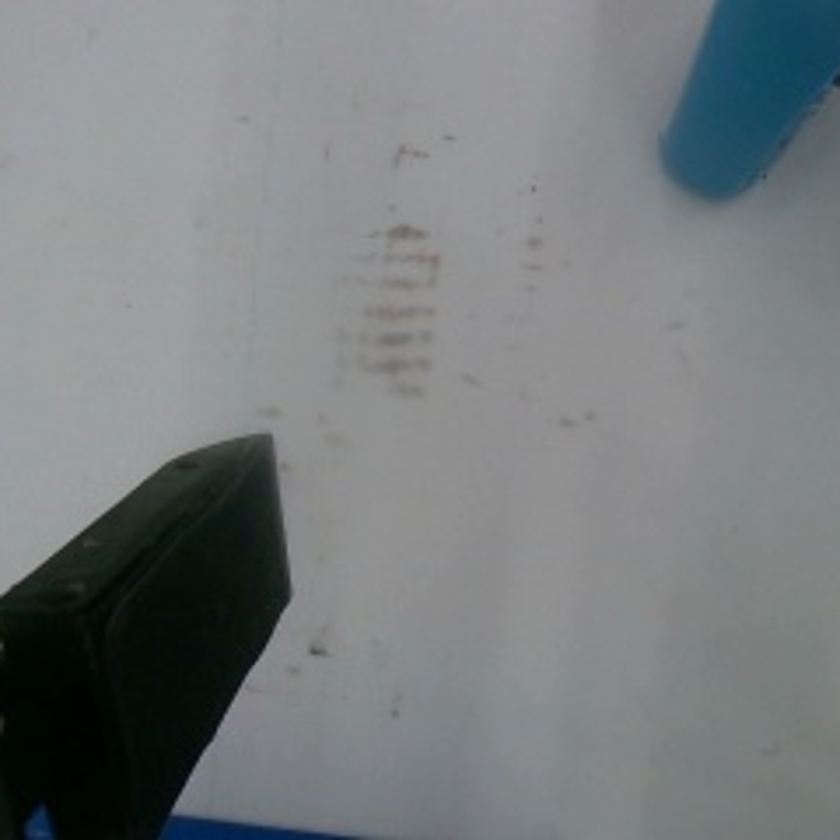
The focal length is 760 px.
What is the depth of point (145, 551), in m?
0.07
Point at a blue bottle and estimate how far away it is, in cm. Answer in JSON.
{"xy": [782, 43], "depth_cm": 19.7}
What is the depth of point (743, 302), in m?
0.32
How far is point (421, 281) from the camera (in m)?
0.32
